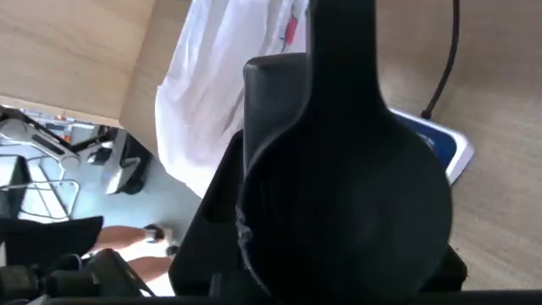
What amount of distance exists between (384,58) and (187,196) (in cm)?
146.2

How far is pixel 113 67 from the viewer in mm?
629

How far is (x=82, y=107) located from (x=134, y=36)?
7.79 inches

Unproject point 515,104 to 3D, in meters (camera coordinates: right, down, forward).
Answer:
(0.205, -0.038, 0.232)

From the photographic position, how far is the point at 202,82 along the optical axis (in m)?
0.408

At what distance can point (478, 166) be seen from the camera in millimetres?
241

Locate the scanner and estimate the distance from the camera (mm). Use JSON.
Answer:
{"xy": [445, 148], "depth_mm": 199}

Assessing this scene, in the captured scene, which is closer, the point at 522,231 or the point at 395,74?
the point at 522,231

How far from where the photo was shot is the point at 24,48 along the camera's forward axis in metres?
0.518

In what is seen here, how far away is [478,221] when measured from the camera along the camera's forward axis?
0.236m

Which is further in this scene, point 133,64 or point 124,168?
point 124,168

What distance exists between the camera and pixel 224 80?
41.1 centimetres

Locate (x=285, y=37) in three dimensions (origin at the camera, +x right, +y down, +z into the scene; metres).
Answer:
(0.020, -0.153, 0.378)

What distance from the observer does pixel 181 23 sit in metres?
0.559

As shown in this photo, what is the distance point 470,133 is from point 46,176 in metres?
3.445

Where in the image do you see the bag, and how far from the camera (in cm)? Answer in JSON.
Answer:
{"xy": [225, 93], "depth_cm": 41.4}

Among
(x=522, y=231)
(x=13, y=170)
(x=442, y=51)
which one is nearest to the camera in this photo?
(x=522, y=231)

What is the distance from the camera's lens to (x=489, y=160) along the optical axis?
23.7 centimetres

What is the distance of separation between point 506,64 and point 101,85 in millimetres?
710
